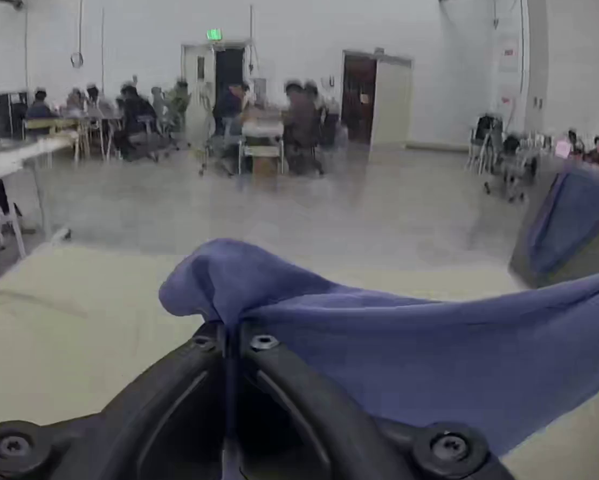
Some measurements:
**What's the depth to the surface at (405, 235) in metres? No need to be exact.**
2.7

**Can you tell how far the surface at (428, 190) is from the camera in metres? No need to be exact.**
4.1

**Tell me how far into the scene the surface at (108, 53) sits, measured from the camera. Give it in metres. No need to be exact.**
5.1

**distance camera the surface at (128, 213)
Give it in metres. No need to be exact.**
2.5

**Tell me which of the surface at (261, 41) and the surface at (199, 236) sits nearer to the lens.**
surface at (199, 236)

